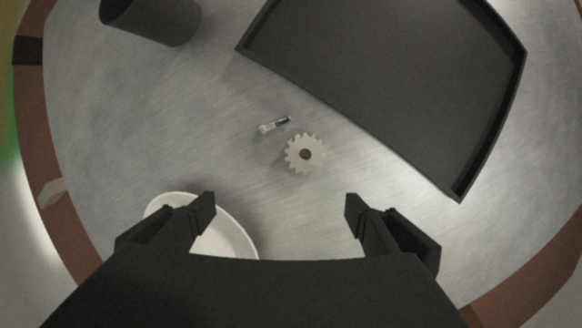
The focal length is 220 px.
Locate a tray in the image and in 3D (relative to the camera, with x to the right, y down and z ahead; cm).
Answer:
(401, 73), at (11.5, -9.4, 19.1)

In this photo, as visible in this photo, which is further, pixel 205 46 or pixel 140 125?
pixel 140 125

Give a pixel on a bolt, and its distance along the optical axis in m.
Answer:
(274, 125), 0.213 m

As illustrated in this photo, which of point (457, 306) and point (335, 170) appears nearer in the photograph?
point (335, 170)

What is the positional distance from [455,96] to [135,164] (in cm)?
41.8

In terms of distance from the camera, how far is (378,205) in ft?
0.753

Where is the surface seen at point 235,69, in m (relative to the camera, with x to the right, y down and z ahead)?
(-0.060, -0.100, 0.210)

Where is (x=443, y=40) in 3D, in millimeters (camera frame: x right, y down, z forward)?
(174, -140, 175)

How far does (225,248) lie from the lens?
0.848 ft

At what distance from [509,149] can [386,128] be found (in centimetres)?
21.3

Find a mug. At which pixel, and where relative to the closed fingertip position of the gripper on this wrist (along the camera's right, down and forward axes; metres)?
[154, 18], offset (-0.114, -0.163, -0.032)

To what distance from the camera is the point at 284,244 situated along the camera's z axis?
252 mm

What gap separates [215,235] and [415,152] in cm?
25.8

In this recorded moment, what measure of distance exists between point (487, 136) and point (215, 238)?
37.6cm

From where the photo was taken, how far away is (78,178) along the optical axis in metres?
0.276

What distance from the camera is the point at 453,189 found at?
8.38 inches

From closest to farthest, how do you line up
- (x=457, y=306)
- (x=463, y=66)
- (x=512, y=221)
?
(x=463, y=66) < (x=512, y=221) < (x=457, y=306)

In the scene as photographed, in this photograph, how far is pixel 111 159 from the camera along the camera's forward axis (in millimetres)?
254

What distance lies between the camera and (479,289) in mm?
249

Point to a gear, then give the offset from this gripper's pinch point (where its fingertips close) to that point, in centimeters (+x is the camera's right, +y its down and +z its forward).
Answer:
[305,162], offset (2.3, -3.4, 3.8)

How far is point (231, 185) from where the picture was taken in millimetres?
241
